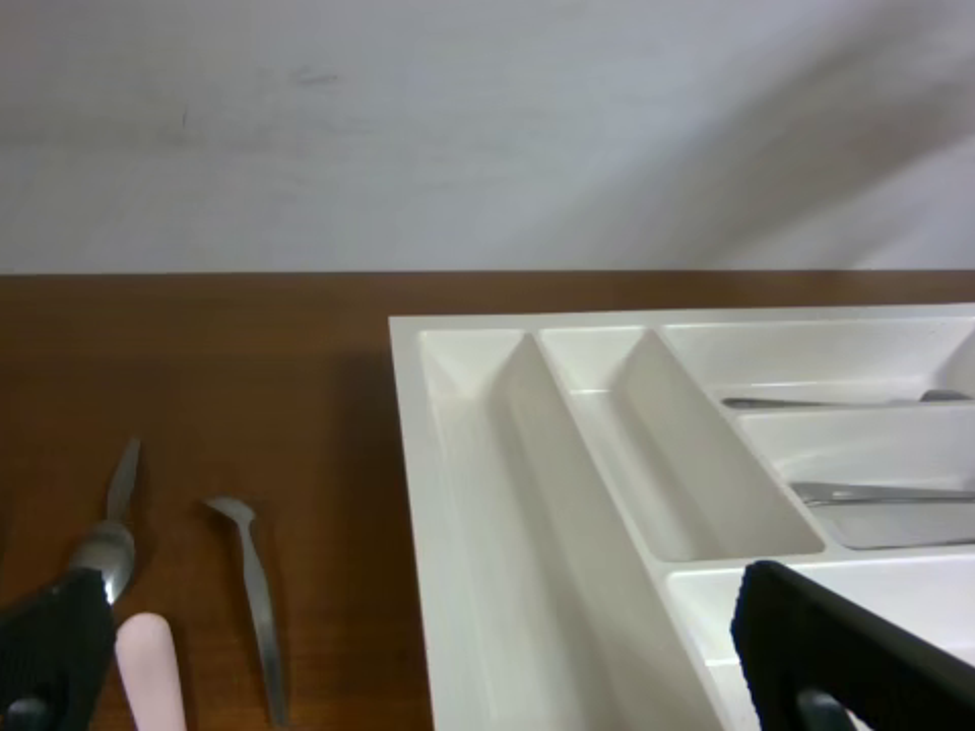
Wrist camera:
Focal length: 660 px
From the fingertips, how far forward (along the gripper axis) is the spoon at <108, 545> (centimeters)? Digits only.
16.9
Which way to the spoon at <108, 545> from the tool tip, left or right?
left
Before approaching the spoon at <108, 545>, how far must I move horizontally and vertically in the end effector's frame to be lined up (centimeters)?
15.0 left and 13.9 down
